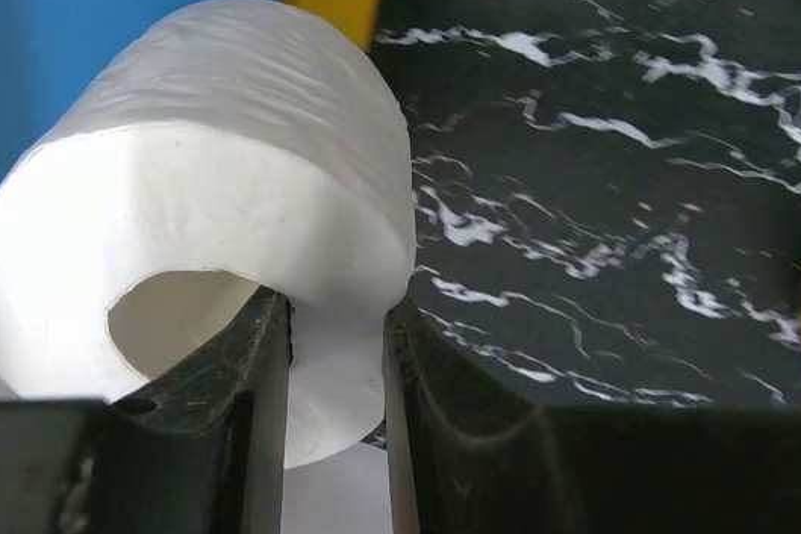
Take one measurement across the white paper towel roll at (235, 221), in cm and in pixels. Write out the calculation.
True size ≈ 8.3 cm
Endpoints: (17, 165), (411, 267)
Size in the image = √((411 - 17)² + (267 - 165)²) = 407 px
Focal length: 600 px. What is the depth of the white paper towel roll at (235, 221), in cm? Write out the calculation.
Depth = focal length × true size / size in the image = 600 × 8.3 / 407 = 12.2 cm
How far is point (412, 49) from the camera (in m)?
0.350
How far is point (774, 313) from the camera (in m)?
0.350
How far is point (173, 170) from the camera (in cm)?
11.4
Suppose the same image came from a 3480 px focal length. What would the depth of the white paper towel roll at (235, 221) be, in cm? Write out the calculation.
Depth = focal length × true size / size in the image = 3480 × 8.3 / 407 = 71.0 cm
